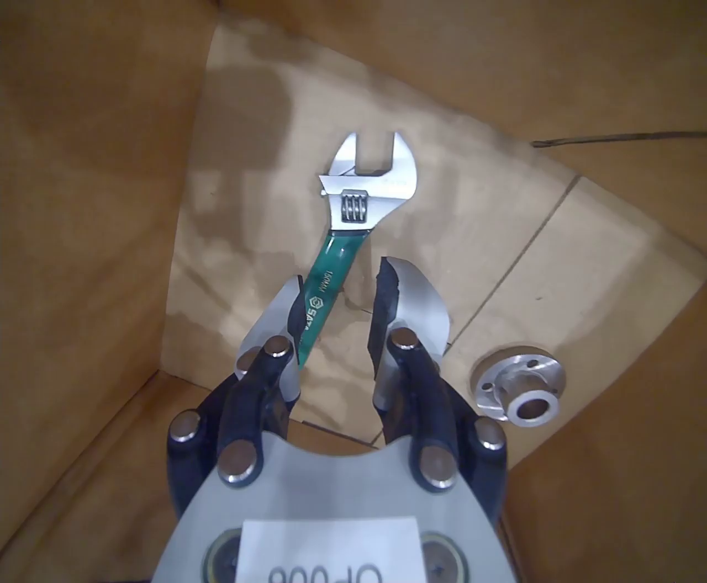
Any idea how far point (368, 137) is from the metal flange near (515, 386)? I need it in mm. about 159 millimeters
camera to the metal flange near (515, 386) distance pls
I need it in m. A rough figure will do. about 0.15 meters
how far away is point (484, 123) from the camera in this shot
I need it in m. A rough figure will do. about 0.11 meters
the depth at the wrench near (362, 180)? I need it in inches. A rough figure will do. about 5 inches
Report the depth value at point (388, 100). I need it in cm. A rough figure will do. about 11 centimeters
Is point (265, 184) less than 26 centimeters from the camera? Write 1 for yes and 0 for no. 1
